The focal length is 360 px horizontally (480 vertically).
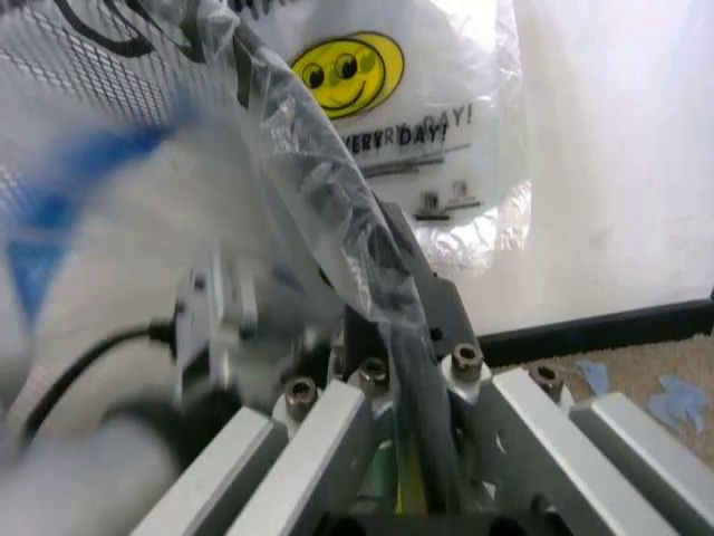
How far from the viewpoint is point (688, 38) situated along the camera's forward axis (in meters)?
0.393

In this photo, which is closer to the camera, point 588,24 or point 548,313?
point 588,24

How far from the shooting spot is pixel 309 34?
35.7 centimetres

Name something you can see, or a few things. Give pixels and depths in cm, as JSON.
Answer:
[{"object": "garbage bag", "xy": [385, 102], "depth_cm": 37.7}]

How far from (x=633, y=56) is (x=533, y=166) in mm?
130

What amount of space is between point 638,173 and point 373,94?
355mm

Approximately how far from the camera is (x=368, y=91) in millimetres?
375

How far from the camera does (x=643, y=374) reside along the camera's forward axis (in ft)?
1.730

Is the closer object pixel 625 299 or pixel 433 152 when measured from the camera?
pixel 433 152

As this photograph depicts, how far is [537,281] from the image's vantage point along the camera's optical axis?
524 millimetres

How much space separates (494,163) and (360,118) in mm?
145

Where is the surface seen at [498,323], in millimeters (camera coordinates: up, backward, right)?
(-60, -556, 218)

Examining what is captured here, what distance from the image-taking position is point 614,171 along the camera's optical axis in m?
0.454

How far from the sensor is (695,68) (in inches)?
15.98

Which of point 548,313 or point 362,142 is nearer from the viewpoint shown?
point 362,142

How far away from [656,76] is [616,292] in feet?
0.758

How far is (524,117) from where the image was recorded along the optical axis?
0.352m

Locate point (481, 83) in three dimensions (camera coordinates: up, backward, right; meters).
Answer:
(0.135, -0.345, 0.120)
